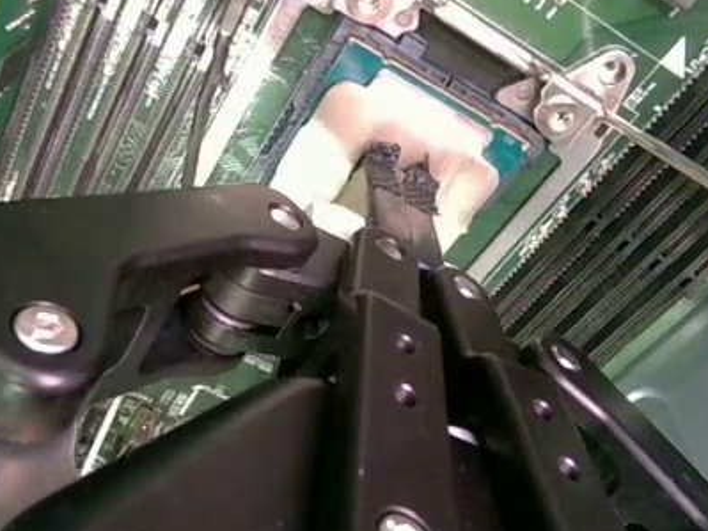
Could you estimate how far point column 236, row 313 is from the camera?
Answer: 10.8 cm
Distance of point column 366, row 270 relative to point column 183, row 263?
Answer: 2.9 cm
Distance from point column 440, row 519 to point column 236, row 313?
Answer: 5.1 cm
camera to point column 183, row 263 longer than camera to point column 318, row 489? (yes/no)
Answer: Yes
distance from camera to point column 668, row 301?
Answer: 17.9 cm
